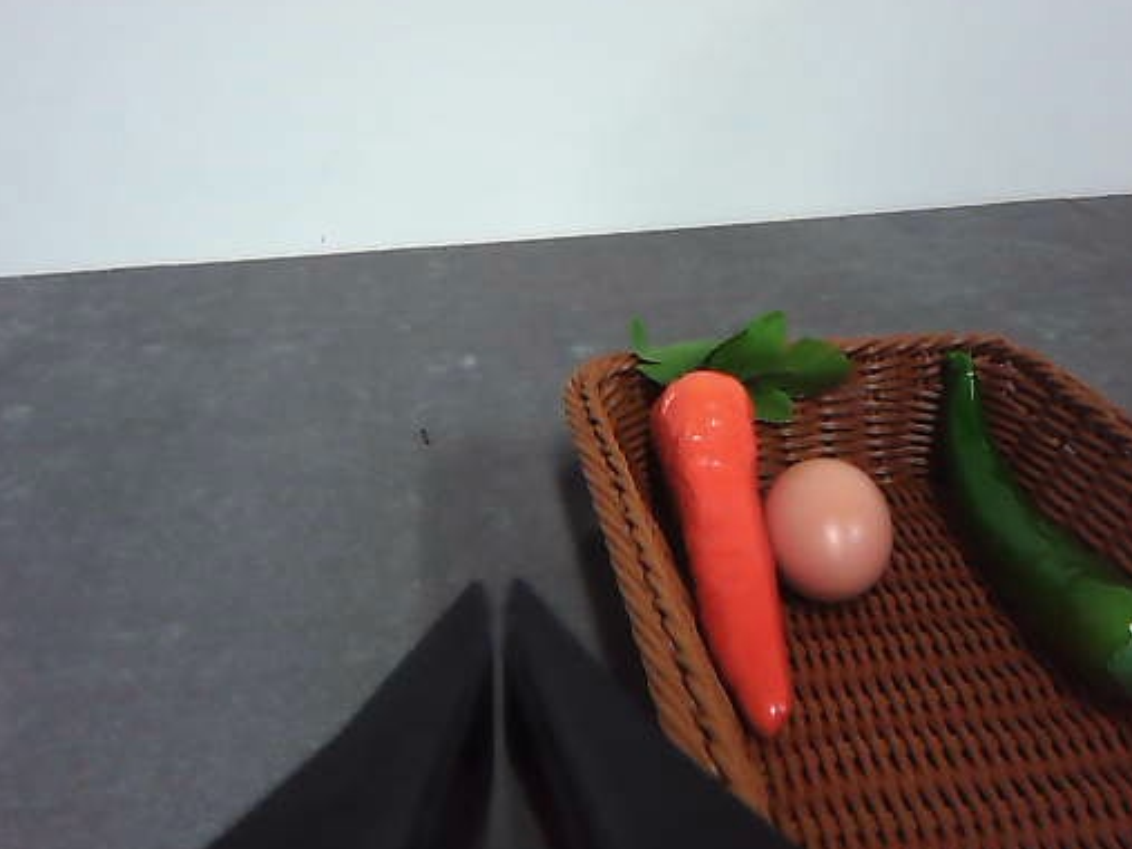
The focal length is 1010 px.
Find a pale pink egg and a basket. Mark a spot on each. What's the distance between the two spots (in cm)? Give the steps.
Pale pink egg: at (827, 514), depth ~ 34.4 cm
Basket: at (936, 760), depth ~ 29.2 cm
Difference across the image ~ 6.4 cm
Depth difference = 34.4 - 29.2 = 5.2 cm
Distance = sqrt(difference across the image**2 + depth difference**2) = sqrt(6.4**2 + 5.2**2) = 8.2 cm
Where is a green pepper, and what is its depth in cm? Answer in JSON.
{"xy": [1115, 633], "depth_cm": 29.3}
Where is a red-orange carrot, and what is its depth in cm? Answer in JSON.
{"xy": [702, 414], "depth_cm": 37.1}
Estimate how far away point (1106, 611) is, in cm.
29.9
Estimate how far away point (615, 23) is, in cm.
69.4
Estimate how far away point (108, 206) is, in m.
0.713
